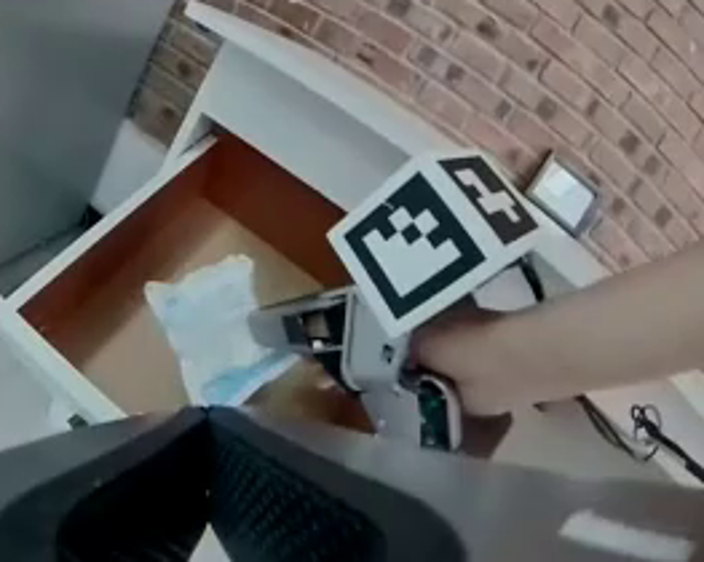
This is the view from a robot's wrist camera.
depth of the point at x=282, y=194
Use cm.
About 43.8 centimeters.

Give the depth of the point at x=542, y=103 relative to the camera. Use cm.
Roughly 79.7 centimeters from the viewpoint.

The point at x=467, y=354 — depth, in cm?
Maybe 22.5 centimeters.

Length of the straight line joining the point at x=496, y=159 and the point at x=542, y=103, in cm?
roughly 14.7 centimeters

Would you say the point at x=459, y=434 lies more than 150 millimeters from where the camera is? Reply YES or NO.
YES

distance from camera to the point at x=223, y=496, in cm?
I'd say 10.2 centimeters.

